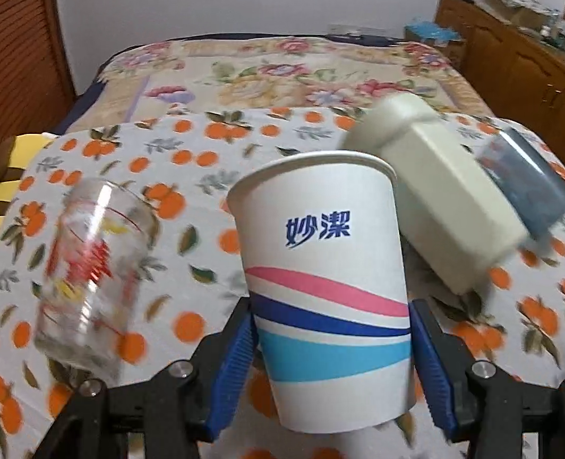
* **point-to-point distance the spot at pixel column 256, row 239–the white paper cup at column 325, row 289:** 27 mm
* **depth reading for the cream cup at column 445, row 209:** 179 mm
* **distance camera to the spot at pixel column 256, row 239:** 102 mm
